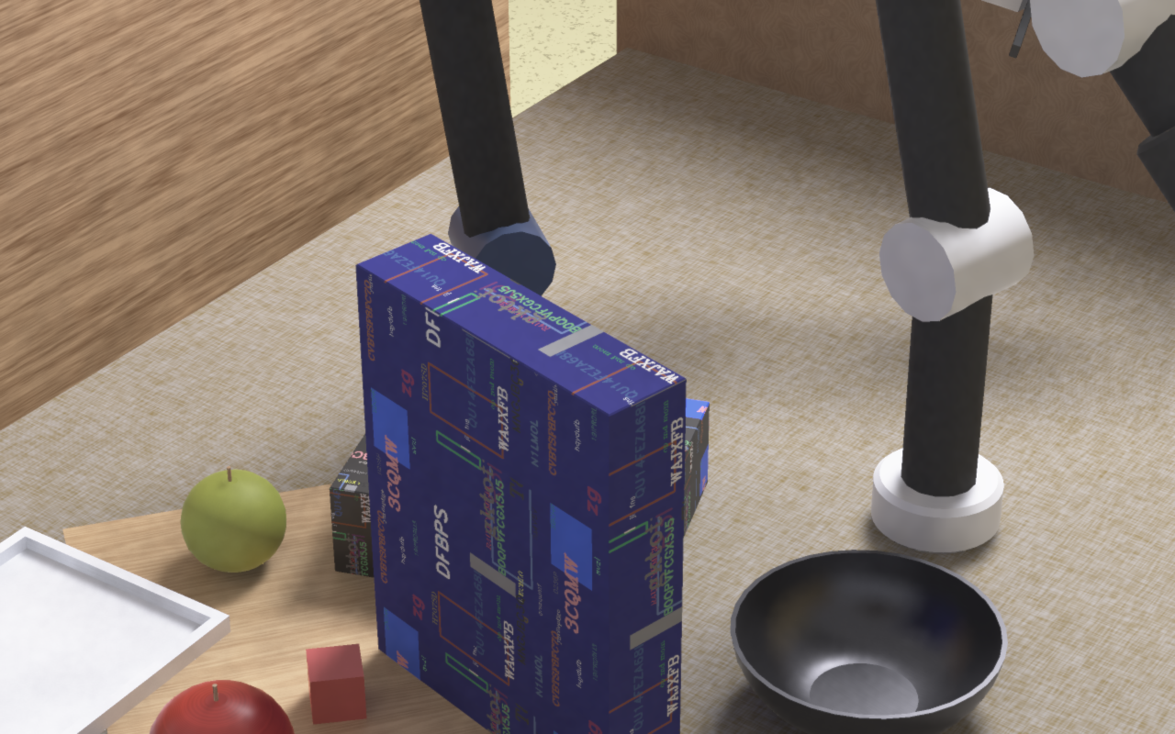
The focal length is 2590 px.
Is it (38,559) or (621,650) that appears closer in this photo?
(621,650)

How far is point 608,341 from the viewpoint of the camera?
1.369m

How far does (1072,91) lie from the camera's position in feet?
6.819

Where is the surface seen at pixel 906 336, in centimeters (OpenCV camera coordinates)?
(23.3, -2.3, 189.8)

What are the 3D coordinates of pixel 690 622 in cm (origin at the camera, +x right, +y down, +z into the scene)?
(6.4, 15.8, 160.6)

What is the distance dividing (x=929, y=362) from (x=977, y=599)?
158 millimetres

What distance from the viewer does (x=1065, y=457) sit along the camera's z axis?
69.33 inches

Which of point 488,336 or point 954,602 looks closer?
point 488,336

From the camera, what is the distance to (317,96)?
2.220 meters

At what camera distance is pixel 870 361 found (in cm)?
186.8

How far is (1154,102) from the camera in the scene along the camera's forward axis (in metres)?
1.354

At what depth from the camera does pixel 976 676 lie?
152.2cm

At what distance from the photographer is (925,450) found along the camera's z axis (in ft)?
5.399

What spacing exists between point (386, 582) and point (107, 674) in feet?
0.587

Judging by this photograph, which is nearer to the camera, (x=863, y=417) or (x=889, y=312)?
(x=863, y=417)

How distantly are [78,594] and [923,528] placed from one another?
53.6cm

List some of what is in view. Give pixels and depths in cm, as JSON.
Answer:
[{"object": "cube", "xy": [336, 683], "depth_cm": 151.0}]

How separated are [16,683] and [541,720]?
1.075ft
